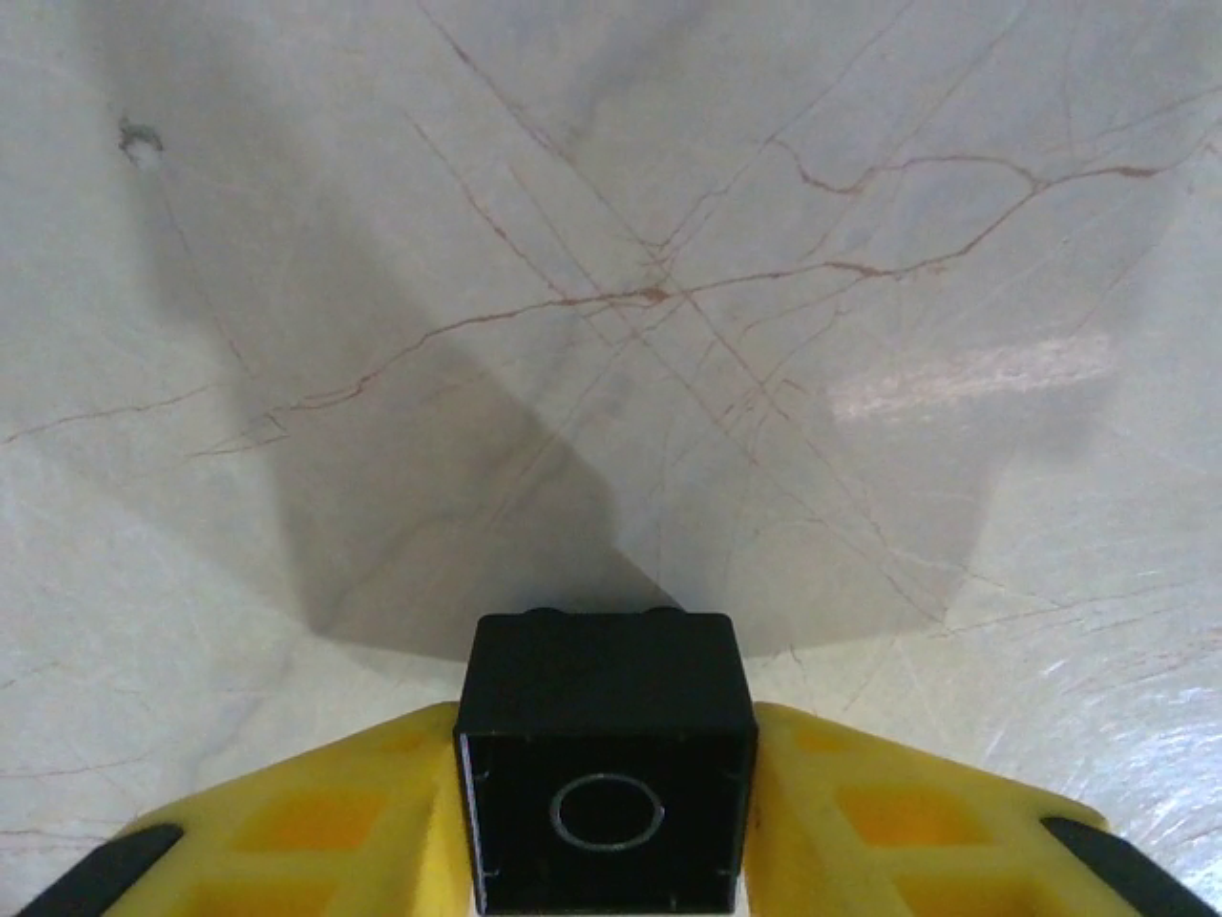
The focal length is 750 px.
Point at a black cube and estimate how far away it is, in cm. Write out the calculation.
Location: (604, 734)
Edge pixels: (459, 761), (753, 761)
Apparent span = 753 − 459 = 294 px
Real span ≈ 3.1 cm
Depth = focal length × real span ÷ apparent span = 750 × 3.1 ÷ 294 = 7.9 cm
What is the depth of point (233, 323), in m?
0.08
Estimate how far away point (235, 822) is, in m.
0.06
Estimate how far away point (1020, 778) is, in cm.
11.4
